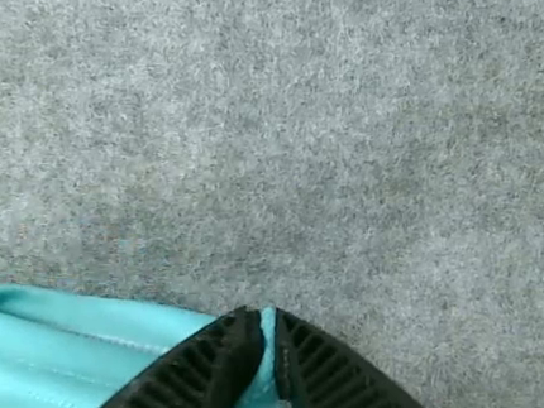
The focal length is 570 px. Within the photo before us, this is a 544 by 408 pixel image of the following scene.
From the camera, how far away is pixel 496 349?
0.209 metres

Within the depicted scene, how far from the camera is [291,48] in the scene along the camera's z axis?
0.661 ft

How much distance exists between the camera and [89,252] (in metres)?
0.209

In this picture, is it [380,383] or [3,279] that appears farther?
[3,279]

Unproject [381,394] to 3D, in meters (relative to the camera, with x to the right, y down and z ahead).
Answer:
(0.019, 0.034, 0.100)

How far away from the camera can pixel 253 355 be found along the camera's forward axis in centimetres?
12.6

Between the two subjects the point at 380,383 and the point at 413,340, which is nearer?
the point at 380,383

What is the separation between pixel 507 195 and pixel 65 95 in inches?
6.29

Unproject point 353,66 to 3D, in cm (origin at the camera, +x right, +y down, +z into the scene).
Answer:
(2.8, -4.8, 20.2)

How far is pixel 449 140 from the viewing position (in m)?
0.204

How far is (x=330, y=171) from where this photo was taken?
20.5cm

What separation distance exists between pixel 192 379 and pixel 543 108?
160 mm

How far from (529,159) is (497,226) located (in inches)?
1.03

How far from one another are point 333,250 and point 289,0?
0.088 metres

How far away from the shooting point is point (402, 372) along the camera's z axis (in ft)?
0.693

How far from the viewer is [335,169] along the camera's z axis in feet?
0.673

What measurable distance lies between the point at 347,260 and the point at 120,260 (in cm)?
8.2

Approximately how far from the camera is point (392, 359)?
21.1 cm

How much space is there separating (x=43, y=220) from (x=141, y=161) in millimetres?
41

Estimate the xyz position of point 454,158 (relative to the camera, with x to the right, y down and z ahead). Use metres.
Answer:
(0.065, -0.016, 0.204)

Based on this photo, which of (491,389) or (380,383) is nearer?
(380,383)
